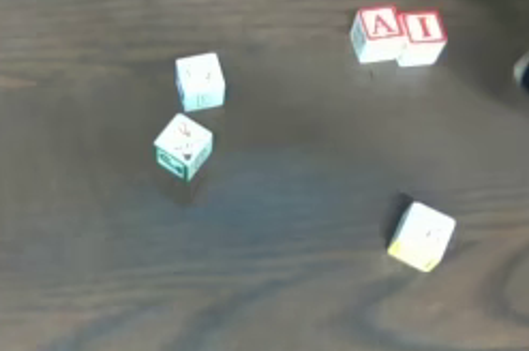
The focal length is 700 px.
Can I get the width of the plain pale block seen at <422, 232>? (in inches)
1.3
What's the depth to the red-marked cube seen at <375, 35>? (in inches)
20.5
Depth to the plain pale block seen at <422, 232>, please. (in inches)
17.8
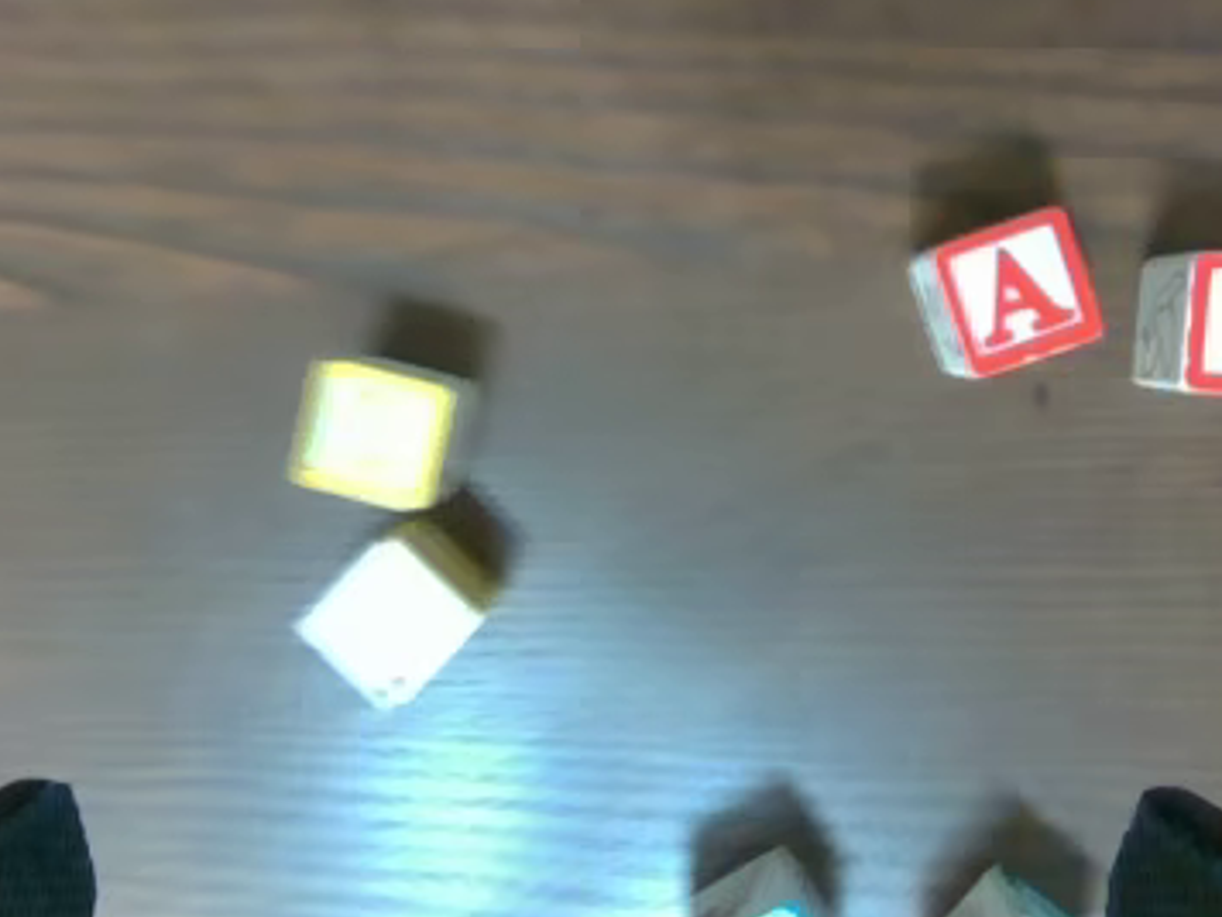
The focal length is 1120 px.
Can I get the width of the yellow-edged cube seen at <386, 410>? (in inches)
1.4
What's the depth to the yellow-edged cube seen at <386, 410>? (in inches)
10.1
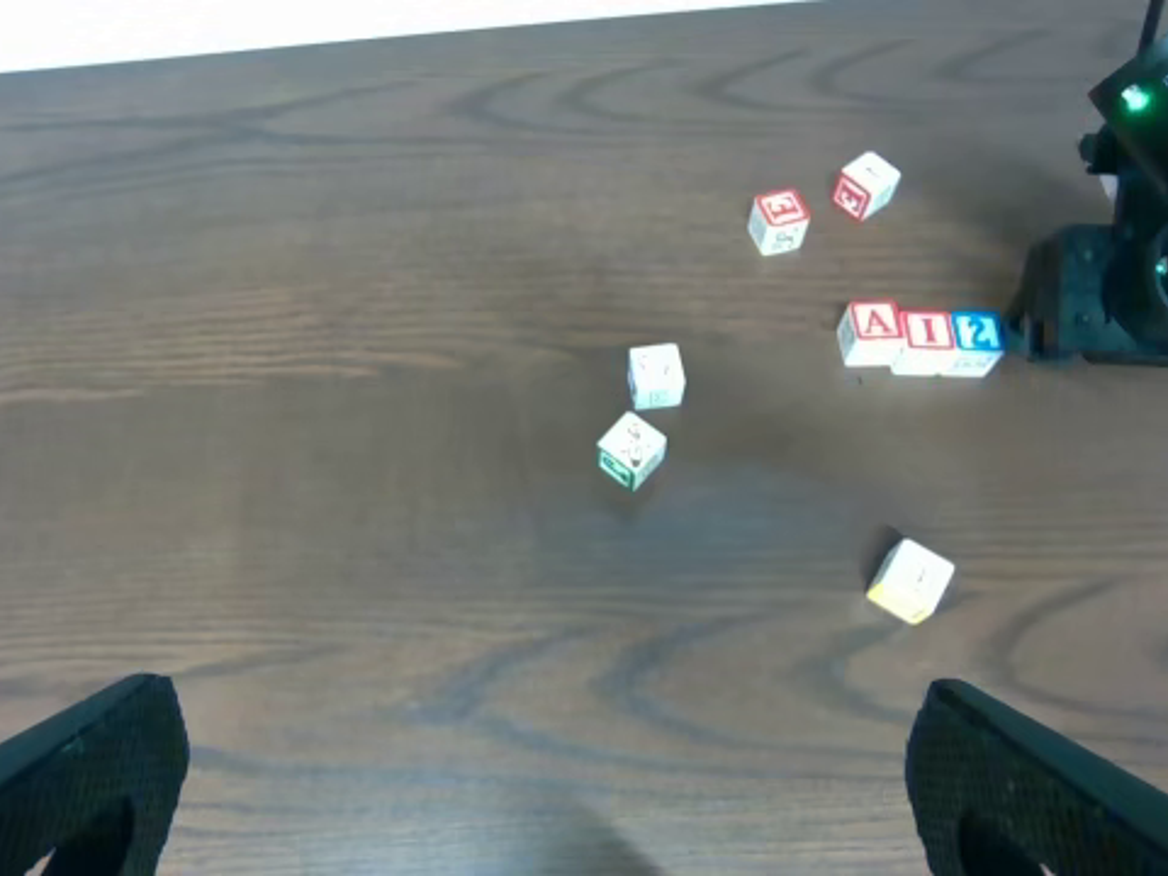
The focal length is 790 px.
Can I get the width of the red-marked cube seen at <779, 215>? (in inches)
1.6
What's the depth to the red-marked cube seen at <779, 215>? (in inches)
21.3
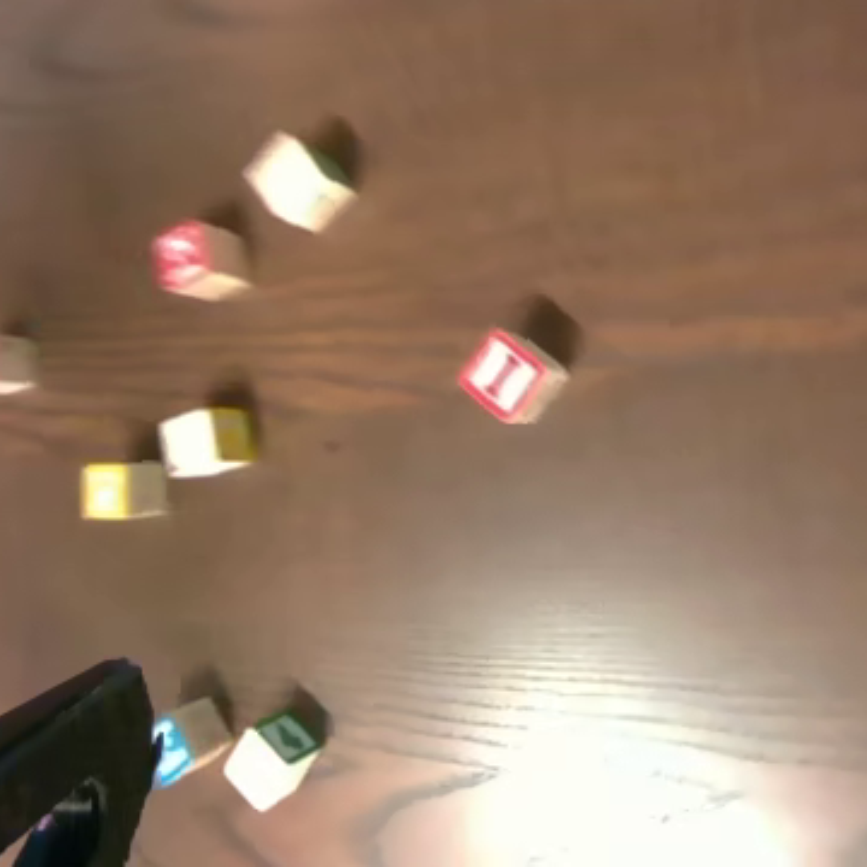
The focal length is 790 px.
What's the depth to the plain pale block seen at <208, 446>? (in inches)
15.6
